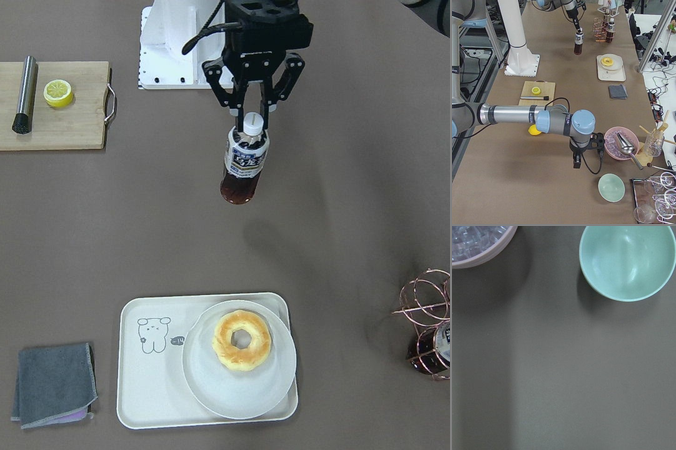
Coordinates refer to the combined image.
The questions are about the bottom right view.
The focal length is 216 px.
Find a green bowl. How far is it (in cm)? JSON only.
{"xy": [627, 261], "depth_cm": 35.1}
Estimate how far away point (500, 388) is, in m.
0.359
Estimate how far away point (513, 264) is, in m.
0.354
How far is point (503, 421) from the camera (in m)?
0.361
